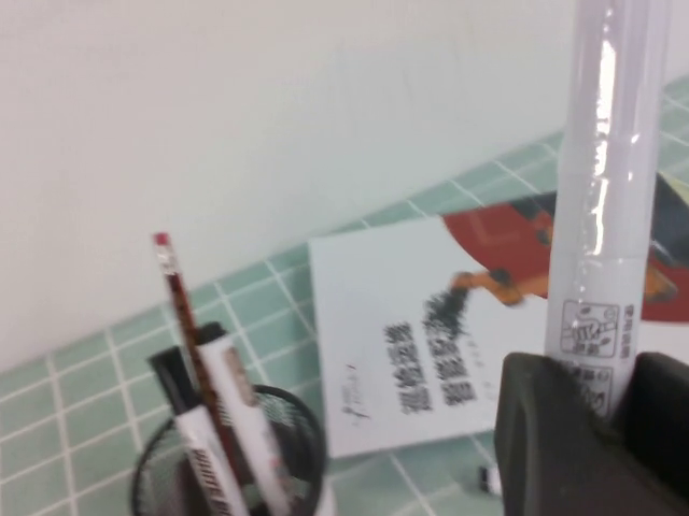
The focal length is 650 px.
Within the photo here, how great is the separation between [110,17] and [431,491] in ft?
1.327

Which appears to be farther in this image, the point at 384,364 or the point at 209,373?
the point at 384,364

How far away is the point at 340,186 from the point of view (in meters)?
0.545

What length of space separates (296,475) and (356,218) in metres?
0.296

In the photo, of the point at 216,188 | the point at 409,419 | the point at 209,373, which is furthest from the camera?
the point at 216,188

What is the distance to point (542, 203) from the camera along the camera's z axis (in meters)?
0.521

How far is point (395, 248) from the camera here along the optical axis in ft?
1.679

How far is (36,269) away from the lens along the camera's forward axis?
1.567ft

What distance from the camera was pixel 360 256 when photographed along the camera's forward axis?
512 mm

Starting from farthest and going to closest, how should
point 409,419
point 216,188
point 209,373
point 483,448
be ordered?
point 216,188 → point 409,419 → point 209,373 → point 483,448

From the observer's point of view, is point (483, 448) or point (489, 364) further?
point (489, 364)

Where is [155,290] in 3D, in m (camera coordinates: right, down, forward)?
(-0.147, 0.019, 0.528)

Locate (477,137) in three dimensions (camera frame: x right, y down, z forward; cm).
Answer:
(12.3, -11.5, 57.7)

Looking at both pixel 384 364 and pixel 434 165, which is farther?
pixel 434 165

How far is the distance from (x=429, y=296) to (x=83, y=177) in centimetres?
25.4

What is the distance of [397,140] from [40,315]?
12.34 inches

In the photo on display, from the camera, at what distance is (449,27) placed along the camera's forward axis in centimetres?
50.7

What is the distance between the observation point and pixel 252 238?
0.537m

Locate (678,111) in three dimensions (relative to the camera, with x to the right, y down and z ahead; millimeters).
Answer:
(321, -147, 620)

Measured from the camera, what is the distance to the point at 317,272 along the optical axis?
50.5cm

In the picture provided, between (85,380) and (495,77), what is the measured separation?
1.337 feet

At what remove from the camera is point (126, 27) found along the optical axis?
40.8cm

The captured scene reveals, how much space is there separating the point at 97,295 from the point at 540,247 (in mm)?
338
